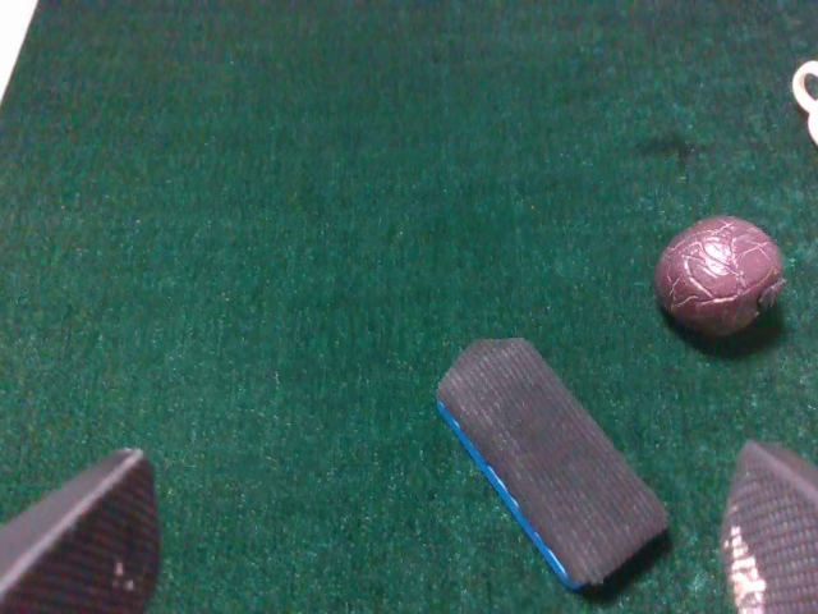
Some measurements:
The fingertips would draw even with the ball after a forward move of 25 cm.
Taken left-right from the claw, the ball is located 14 cm to the right.
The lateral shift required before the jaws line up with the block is 6 cm to the right.
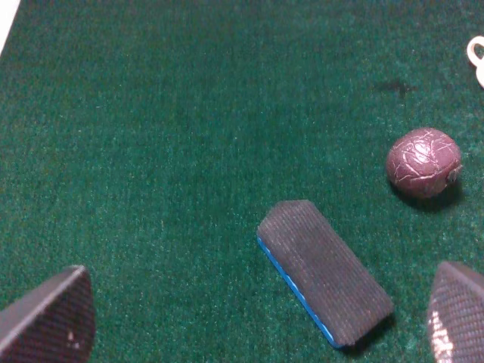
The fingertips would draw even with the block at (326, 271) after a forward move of 19 cm.
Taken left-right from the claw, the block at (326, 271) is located 6 cm to the right.
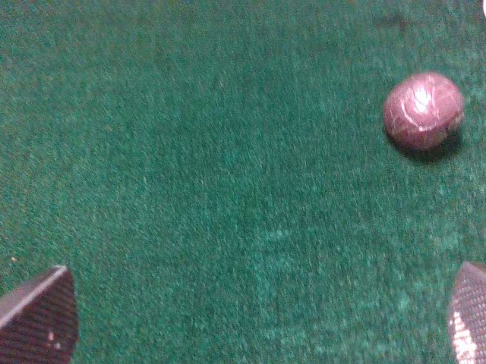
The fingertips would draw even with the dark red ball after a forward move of 25 cm.
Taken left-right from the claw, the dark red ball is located 13 cm to the right.
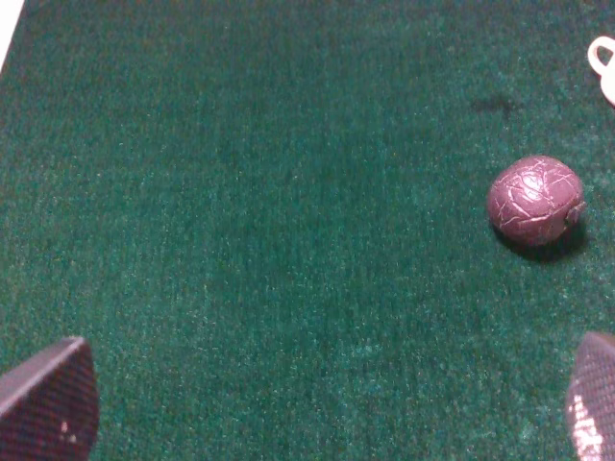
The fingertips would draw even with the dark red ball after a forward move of 25 cm.
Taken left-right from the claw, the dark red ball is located 14 cm to the right.
